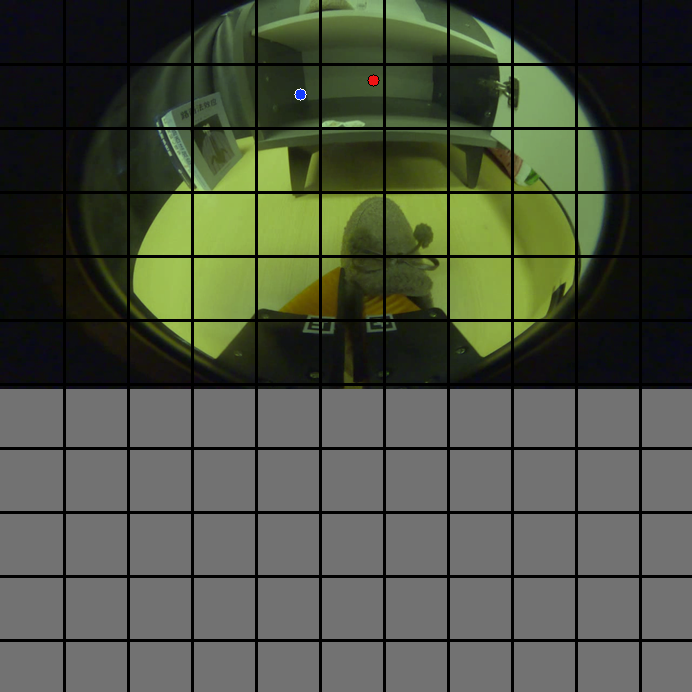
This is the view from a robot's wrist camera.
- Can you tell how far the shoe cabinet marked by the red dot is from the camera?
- It's about 351 mm away.
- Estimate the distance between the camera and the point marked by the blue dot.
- Close to 316 mm.
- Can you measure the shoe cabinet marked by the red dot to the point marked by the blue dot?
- The distance is about 192 mm.
